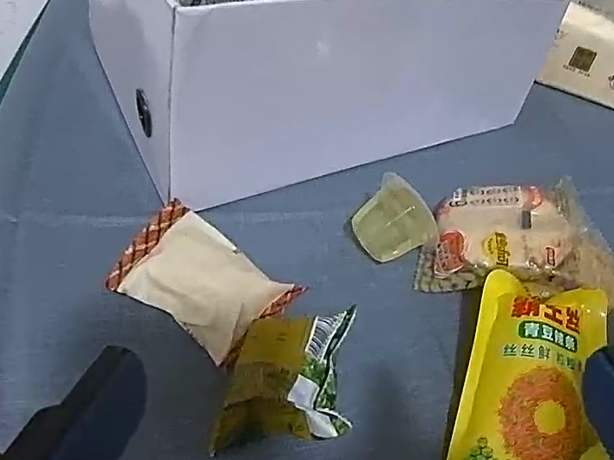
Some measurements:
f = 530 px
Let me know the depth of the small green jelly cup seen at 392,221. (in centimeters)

approximately 27.1 cm

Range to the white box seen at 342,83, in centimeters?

approximately 26.7 cm

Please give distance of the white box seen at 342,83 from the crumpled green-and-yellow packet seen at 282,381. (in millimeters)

approximately 152 mm

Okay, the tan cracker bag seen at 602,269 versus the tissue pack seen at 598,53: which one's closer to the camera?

the tan cracker bag

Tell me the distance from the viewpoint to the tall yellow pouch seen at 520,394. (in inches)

approximately 8.4 in

